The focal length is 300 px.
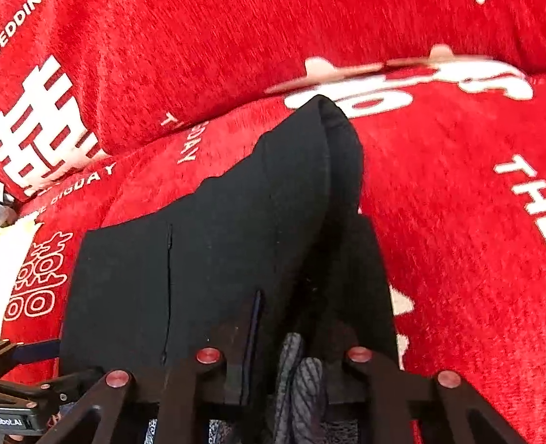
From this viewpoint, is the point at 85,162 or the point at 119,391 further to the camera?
the point at 85,162

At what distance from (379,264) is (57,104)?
63.6 centimetres

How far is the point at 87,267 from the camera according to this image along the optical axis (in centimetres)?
25.2

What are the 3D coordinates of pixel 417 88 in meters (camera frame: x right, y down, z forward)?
(0.195, -0.181, 0.344)

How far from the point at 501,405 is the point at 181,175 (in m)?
0.42

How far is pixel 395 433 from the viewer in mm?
49

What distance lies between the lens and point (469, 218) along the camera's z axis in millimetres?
200

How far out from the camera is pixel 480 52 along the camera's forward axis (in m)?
0.33

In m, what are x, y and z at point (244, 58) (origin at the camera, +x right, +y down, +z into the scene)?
(-0.042, -0.233, 0.382)

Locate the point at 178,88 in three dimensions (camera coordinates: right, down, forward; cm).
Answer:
(-14.8, -20.7, 42.1)

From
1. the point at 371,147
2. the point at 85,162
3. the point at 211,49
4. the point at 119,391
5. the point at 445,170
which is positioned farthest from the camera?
the point at 85,162

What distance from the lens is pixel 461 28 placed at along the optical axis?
0.30 m

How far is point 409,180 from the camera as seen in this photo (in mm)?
245

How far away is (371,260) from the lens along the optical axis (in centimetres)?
19.4

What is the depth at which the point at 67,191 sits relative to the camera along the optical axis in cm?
52.1

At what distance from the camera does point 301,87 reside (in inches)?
16.73

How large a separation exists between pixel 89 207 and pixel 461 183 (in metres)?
0.57

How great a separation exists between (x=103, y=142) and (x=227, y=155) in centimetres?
32.0

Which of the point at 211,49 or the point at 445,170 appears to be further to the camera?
the point at 211,49

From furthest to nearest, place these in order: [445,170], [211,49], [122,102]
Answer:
1. [122,102]
2. [211,49]
3. [445,170]

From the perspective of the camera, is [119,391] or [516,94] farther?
[516,94]

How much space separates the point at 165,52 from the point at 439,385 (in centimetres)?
48.1

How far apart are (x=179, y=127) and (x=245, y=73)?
164 millimetres
